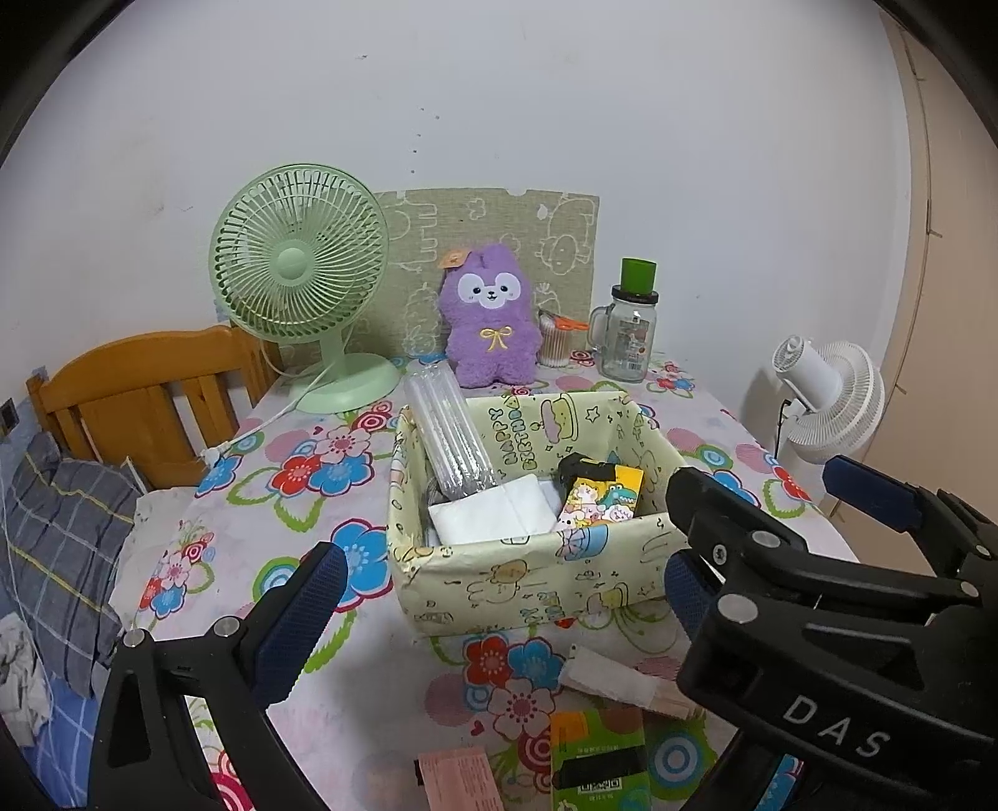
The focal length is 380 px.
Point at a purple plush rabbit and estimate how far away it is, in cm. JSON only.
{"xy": [493, 342], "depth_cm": 51.4}
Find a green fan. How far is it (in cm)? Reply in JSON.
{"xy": [299, 246], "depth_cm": 32.2}
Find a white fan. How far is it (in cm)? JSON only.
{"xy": [819, 384], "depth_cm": 57.3}
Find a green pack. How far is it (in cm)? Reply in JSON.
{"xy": [597, 747], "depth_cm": 15.0}
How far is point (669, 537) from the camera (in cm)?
20.6
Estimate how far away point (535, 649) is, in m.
0.23
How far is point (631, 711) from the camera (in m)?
0.17
